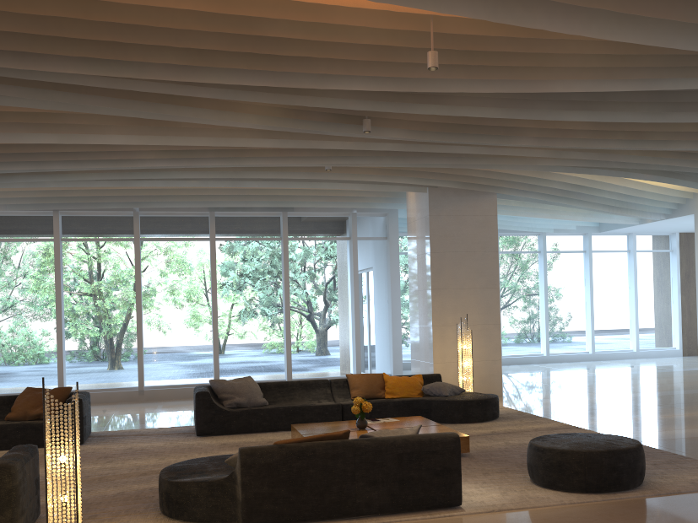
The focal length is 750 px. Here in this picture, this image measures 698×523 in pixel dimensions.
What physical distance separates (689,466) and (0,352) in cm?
1158

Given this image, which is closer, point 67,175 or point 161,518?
point 161,518

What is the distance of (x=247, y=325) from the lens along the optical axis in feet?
47.6

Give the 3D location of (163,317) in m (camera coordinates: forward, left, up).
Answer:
(14.18, 3.50, -1.06)

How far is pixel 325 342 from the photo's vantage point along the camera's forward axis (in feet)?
48.6

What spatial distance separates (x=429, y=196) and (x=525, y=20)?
291 inches

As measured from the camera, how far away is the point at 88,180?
37.0 ft

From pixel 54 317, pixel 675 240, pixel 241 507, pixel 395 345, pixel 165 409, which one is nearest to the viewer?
pixel 241 507

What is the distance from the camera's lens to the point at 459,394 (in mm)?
10536

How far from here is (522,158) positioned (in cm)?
1040

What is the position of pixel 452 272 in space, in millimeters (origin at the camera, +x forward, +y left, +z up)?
(12704, -1767, -182)

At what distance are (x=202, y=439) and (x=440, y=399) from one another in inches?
123

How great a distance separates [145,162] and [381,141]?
3124mm

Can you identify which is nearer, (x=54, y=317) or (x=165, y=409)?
(x=165, y=409)

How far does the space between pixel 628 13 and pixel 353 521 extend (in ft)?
13.5

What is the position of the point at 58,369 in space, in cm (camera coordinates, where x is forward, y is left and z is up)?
(1349, 521, -195)

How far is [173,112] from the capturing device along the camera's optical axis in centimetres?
744

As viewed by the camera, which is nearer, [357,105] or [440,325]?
[357,105]

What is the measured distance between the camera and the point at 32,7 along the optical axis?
5.59 meters

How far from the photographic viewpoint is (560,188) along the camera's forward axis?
13.7 m

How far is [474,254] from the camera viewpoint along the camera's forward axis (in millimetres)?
12819

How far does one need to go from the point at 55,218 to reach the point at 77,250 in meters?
0.67

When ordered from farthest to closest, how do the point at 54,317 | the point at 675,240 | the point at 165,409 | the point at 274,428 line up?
the point at 675,240 > the point at 54,317 > the point at 165,409 > the point at 274,428
